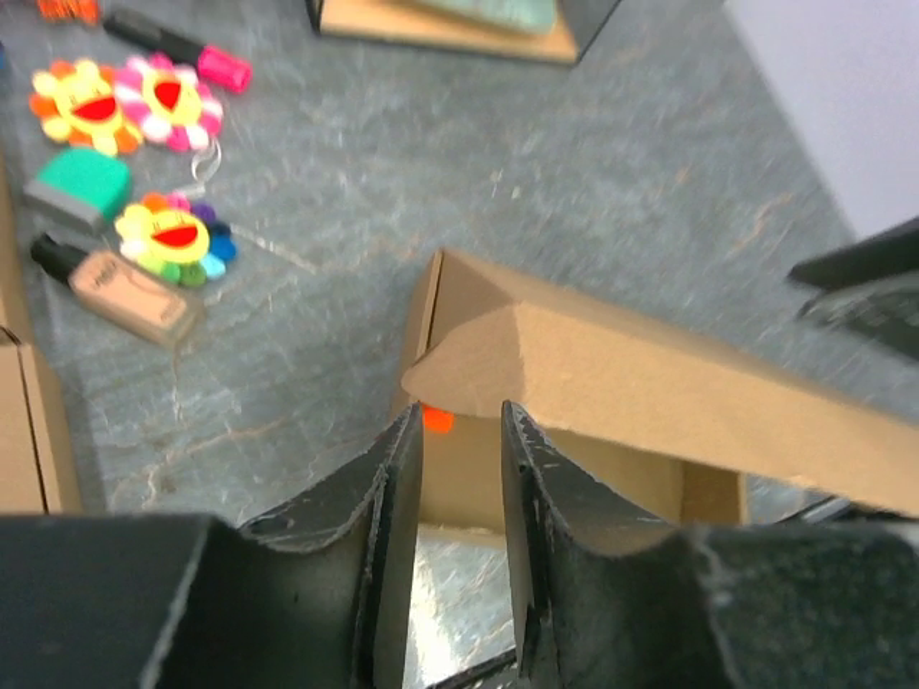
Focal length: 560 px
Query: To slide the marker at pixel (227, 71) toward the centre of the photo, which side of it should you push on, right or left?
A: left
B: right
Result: A
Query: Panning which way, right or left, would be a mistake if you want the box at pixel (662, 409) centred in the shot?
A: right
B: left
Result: B
